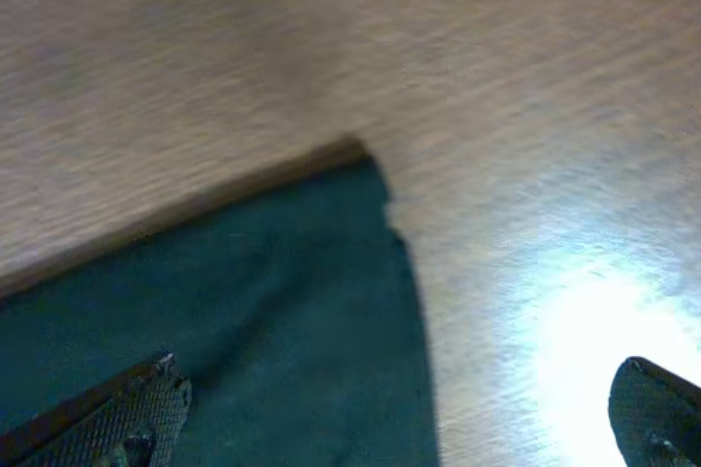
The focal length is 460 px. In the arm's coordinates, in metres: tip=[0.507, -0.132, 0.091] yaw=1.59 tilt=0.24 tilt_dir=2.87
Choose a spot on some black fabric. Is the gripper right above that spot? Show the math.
Black fabric: at (267, 290)
Going straight down, the gripper lands at: (382, 249)
Error right in the image ≈ -0.046 m
Error up in the image ≈ -0.016 m
Image right, in the arm's axes = (cos(yaw), sin(yaw)) = (cos(1.59), sin(1.59)) = (-0.019, 1.000)
Image up, in the arm's axes = (-sin(yaw), cos(yaw)) = (-1.000, -0.019)
Move = error right × image right + error up × image up = -0.046 × (-0.019, 1.000) + (-0.016) × (-1.000, -0.019) = (0.017, -0.046) m
New position = tip + move = (0.507, -0.132) + (0.017, -0.046) = (0.524, -0.178) m
Length of the move = √(0.017² + (-0.046)²) = 0.049 m
Lined up (within 0.02 m)? 0.049 ≥ 0.02, so no
